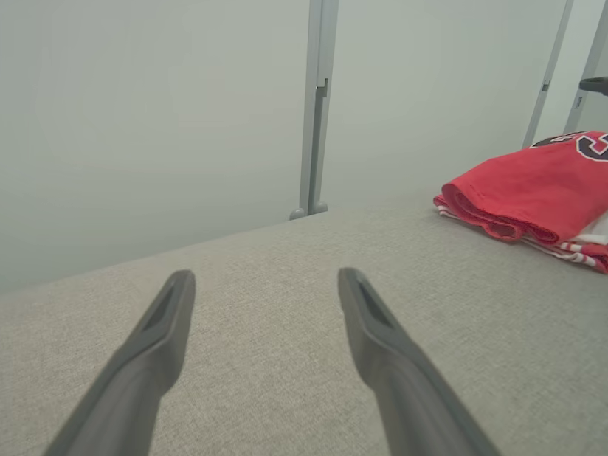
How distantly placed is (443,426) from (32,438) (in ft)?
0.618

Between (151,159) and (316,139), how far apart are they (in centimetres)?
34.9

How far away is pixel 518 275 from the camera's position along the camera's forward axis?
1.060ft

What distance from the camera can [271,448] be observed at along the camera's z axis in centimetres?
15.9

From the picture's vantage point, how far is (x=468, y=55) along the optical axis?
3.300ft

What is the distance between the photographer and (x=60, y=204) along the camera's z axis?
1.712ft

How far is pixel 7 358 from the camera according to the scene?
0.649 feet

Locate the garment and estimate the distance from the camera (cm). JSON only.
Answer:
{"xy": [545, 189], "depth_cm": 41.1}

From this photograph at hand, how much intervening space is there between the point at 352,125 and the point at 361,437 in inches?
29.51

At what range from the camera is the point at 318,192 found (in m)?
0.848

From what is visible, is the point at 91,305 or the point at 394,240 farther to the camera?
the point at 394,240

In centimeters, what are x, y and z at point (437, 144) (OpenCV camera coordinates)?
(37.4, -23.1, 106.9)

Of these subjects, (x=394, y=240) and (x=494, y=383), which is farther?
(x=394, y=240)

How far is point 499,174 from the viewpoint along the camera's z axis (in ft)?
1.390

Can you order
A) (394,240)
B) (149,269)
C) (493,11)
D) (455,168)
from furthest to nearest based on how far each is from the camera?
(455,168) > (493,11) > (394,240) > (149,269)

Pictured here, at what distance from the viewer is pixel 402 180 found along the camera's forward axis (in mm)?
1029

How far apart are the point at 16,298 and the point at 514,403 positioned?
0.359 meters

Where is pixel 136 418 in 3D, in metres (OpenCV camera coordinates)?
(-0.029, 0.033, 0.058)
